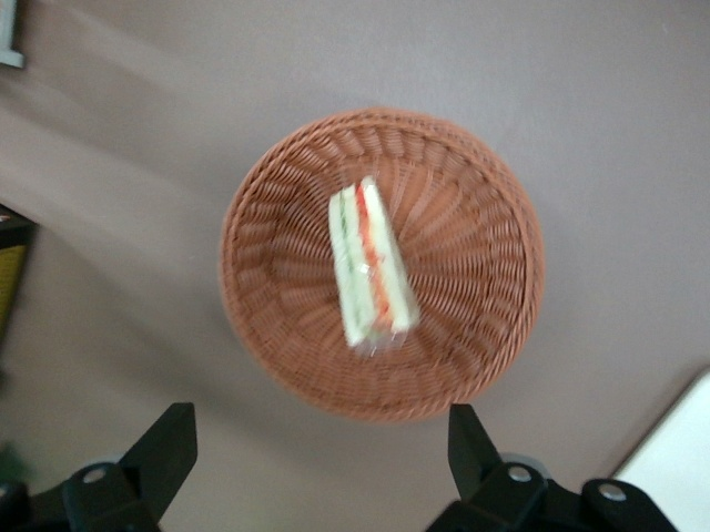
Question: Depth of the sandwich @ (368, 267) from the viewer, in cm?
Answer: 34.6 centimeters, roughly.

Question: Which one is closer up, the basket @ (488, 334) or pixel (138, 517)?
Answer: pixel (138, 517)

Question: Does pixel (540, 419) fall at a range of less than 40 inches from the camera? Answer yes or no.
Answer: Yes

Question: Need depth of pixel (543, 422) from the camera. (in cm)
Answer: It's 46.8 centimeters away.

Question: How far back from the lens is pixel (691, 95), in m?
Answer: Maybe 0.372 meters.

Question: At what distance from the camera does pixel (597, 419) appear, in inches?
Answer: It's about 18.1 inches away.

